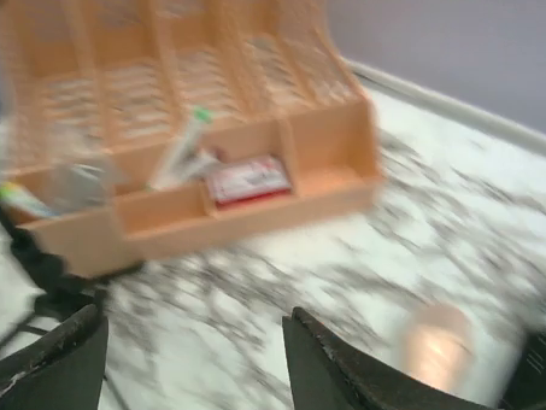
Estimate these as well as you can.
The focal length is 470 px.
**Question:** How far off are the gripper fingertips from the peach-pink microphone?
**Answer:** ~0.256 metres.

